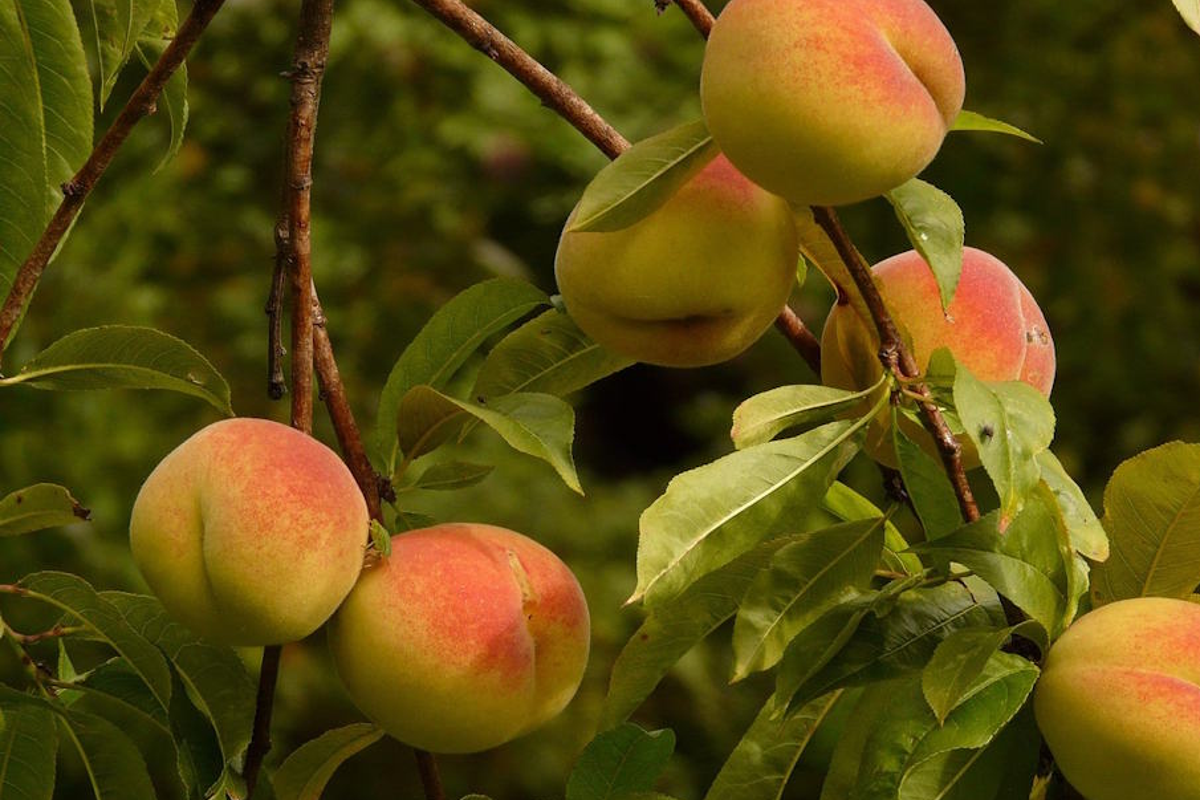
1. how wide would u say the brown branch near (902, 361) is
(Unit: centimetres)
Roughly 0.8 centimeters
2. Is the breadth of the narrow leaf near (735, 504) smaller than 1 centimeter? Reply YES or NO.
NO
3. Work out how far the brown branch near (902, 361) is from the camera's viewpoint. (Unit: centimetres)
Roughly 72.0 centimeters
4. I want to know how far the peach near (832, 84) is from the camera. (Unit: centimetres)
Roughly 65.2 centimeters
